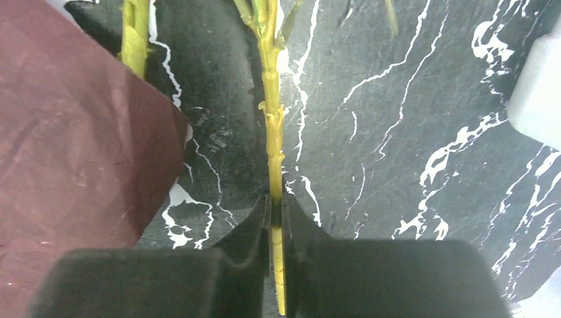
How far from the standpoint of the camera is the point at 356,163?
0.156 meters

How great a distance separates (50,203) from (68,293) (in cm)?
8.1

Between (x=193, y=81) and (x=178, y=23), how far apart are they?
0.067 feet

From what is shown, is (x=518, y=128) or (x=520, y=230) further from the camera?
(x=520, y=230)

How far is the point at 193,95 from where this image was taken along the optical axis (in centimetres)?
11.2

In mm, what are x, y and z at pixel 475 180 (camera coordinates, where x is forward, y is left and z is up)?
(197, -135, -13)

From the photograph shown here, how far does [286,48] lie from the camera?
11.2 cm

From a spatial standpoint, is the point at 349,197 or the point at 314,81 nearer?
the point at 314,81

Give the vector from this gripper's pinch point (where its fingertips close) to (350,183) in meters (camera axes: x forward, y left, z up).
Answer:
(0.014, -0.047, 0.005)

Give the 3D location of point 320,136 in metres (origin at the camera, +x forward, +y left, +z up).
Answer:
(0.139, -0.019, 0.012)

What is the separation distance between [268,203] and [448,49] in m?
0.109

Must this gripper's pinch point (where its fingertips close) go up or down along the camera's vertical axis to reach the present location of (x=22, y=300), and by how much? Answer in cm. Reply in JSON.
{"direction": "down", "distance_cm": 3.5}

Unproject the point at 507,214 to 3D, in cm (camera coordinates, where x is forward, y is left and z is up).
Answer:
(23.7, -19.0, -4.4)

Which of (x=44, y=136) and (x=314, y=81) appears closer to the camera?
(x=44, y=136)

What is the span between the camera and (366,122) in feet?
0.467

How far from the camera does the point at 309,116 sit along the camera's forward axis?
0.131 metres

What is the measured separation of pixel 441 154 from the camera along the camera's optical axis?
6.75 inches

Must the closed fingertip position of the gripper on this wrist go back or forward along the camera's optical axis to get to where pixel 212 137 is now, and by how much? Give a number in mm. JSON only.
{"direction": "back", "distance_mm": 26}

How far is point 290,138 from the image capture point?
135mm

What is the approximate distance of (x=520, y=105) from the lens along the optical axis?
0.147 metres

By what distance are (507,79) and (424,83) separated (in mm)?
54

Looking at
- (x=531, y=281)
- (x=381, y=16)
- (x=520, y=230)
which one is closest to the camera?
(x=381, y=16)

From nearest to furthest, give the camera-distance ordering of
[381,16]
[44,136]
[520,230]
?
[44,136]
[381,16]
[520,230]

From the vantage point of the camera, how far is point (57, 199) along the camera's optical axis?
3.65 inches

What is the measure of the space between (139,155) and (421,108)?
0.133 meters

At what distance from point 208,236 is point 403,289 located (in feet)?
0.453

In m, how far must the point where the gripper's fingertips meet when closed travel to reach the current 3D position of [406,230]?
0.119
